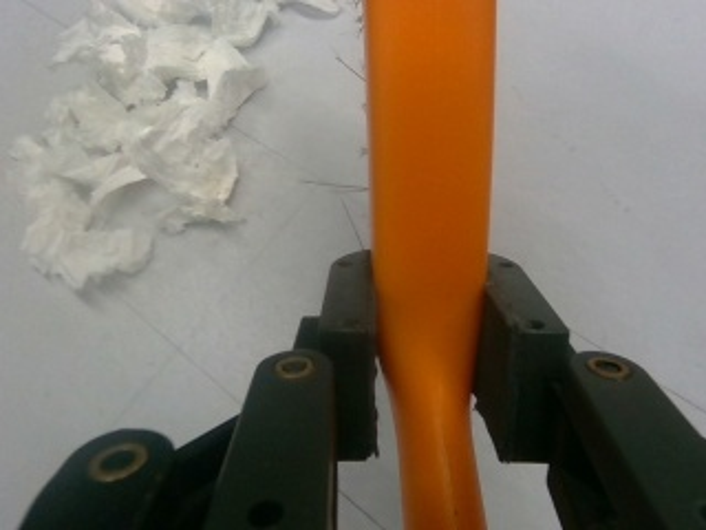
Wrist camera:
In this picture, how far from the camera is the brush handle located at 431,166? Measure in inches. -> About 3.3 inches.
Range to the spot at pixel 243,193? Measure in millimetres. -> Approximately 216 millimetres.
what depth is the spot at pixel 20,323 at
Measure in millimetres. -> 210 millimetres or so.
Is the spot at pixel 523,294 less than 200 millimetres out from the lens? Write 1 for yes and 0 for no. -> 1
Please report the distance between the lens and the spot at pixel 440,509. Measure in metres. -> It's about 0.093 metres away.
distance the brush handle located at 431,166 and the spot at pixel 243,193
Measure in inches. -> It's about 5.8 inches.
